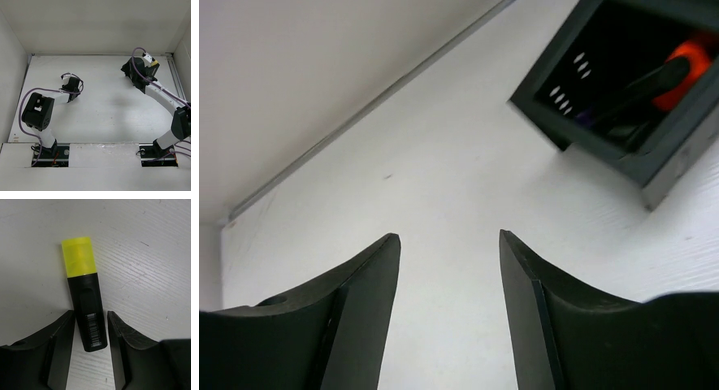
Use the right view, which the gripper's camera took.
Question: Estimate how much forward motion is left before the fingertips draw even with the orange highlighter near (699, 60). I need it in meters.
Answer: 0.092 m

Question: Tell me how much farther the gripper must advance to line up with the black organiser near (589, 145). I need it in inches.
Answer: 2.6 in

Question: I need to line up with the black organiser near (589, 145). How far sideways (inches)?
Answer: right by 3.2 in

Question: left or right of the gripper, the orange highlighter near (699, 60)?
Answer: right

